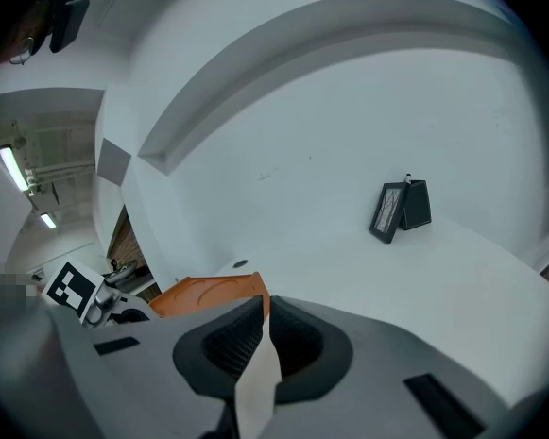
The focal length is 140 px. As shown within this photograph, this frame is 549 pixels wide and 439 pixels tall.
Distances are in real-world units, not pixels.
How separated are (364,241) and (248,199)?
47.6cm

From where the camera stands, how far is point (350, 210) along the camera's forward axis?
0.484m

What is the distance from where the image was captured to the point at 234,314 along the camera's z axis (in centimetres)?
6.8

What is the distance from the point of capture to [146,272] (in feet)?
4.541

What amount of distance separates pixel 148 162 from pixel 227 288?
0.975m

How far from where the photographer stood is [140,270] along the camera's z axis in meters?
1.382

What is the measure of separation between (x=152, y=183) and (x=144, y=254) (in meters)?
0.593

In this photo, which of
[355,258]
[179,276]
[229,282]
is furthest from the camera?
[179,276]

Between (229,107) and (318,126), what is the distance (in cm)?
42.2

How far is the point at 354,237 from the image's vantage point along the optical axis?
1.485 ft

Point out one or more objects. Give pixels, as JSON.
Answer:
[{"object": "counter", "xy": [434, 285]}, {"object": "thin pale strip", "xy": [252, 397]}]

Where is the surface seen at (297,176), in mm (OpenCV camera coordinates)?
(86, -163, 523)

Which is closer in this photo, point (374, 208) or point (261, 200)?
point (374, 208)

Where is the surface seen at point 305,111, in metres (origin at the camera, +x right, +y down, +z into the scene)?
(0.119, -0.397, 0.456)

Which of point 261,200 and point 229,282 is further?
point 261,200

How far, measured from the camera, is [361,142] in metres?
0.419

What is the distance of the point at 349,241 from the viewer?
0.447 m

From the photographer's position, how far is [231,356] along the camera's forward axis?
56 millimetres
